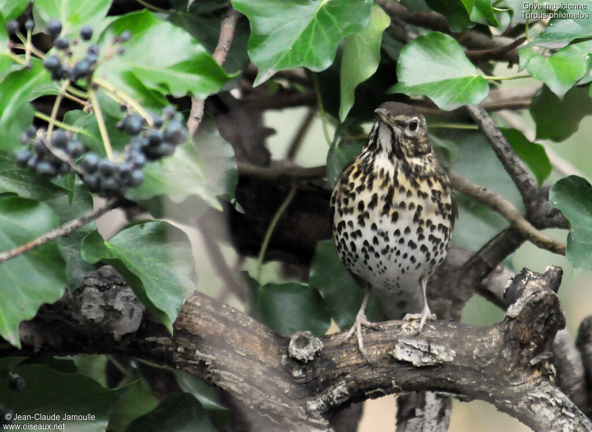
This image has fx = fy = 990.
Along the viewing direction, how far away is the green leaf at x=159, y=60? It's roughly 62.6 centimetres from the lens.
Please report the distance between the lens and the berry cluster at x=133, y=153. 56.2 centimetres, roughly.
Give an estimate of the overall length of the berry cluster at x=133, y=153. 6.3 centimetres, roughly.
